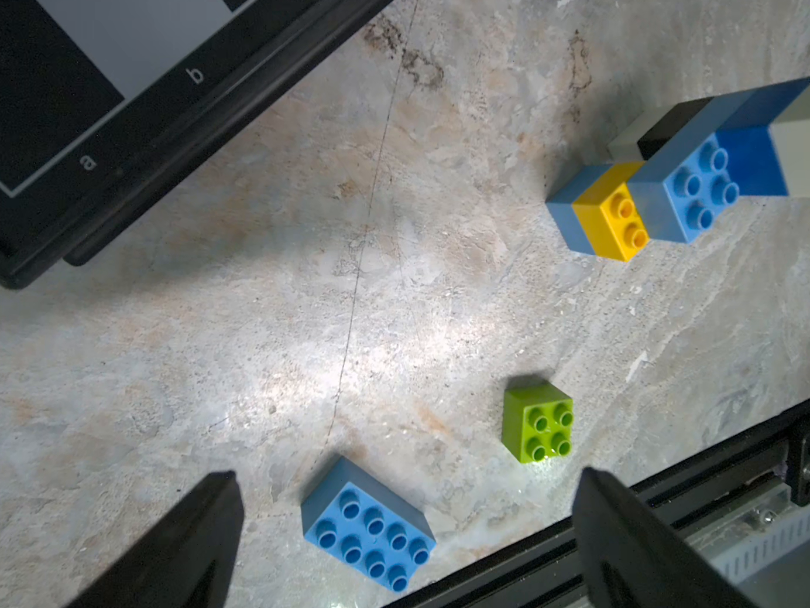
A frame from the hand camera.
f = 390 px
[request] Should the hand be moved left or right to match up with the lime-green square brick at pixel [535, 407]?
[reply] Right.
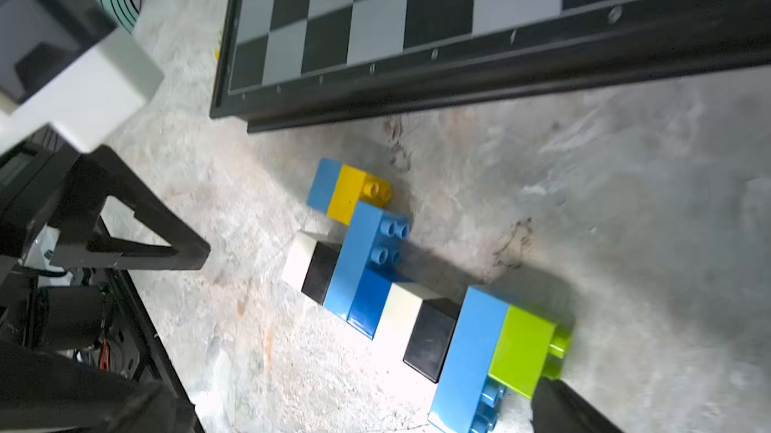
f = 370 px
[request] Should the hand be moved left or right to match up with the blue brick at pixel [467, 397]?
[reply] Right.
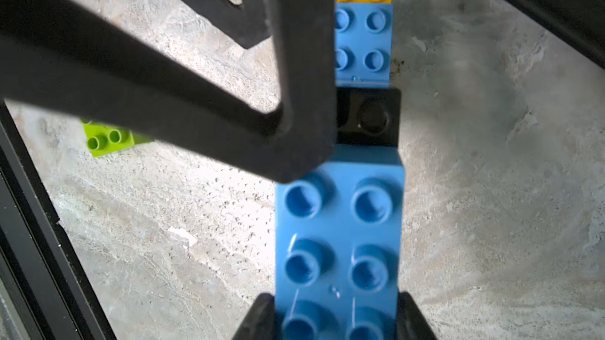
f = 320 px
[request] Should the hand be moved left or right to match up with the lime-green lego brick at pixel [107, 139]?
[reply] Left.
